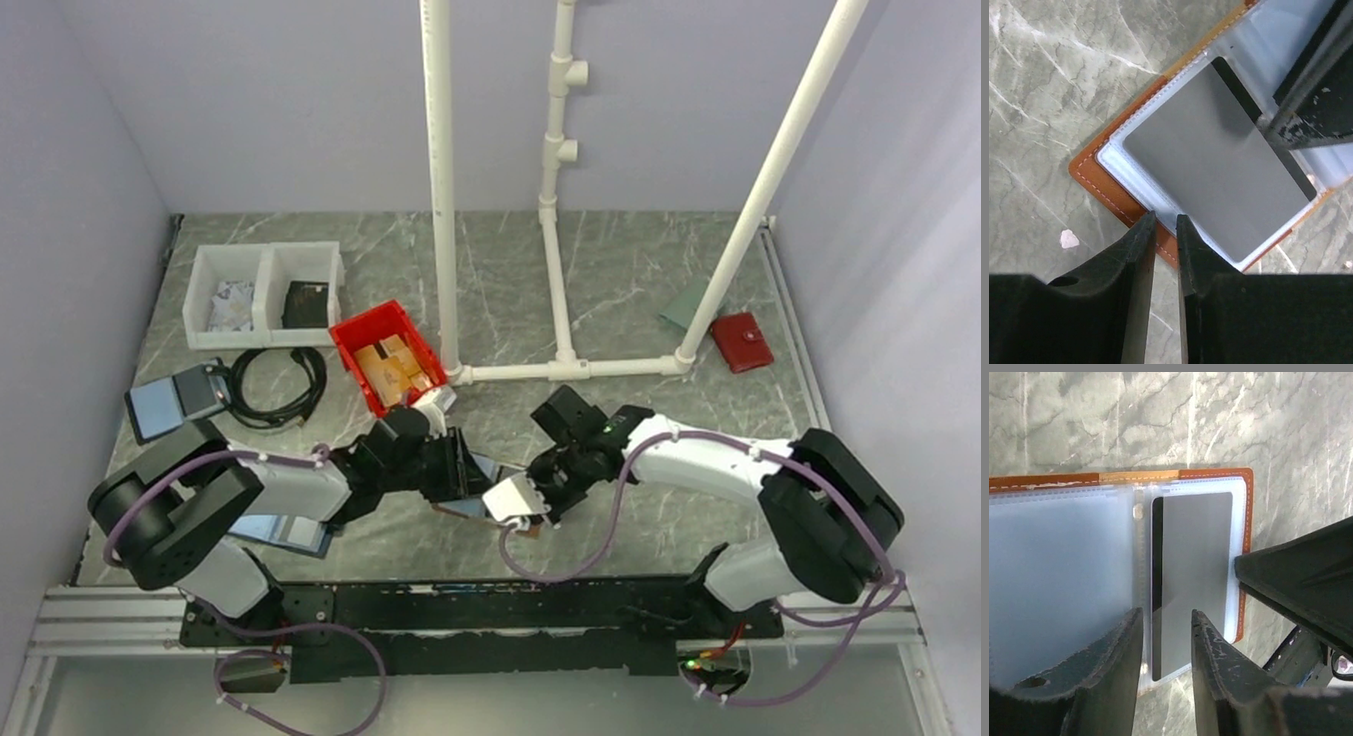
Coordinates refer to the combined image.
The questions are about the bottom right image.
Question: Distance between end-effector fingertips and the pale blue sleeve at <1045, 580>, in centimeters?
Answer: 5.0cm

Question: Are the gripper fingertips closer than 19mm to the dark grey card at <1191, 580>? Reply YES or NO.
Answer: NO

